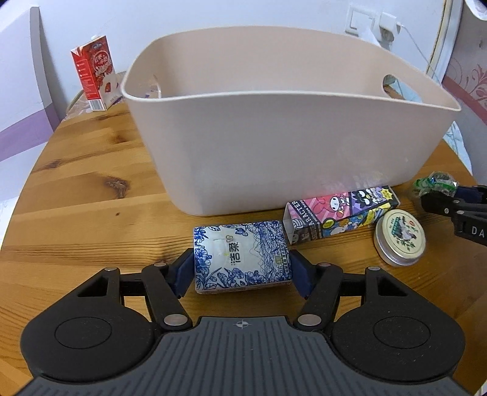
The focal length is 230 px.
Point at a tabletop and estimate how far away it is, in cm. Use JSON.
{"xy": [85, 171], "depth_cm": 23.3}
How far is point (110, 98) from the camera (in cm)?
32.4
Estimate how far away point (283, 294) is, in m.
0.157
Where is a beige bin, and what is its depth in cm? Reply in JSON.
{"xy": [274, 146], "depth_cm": 12.4}
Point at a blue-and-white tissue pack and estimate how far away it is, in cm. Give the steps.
Position in the image: (240, 257)
Opposite edges: (238, 224), (244, 290)
Apparent span = √((244 − 238)² + (290 − 224)²) = 66 px
Real span ≈ 4.3 cm
Distance = focal length × real span / apparent span = 230 × 4.3 / 66 = 15.0 cm
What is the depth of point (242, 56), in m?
0.249
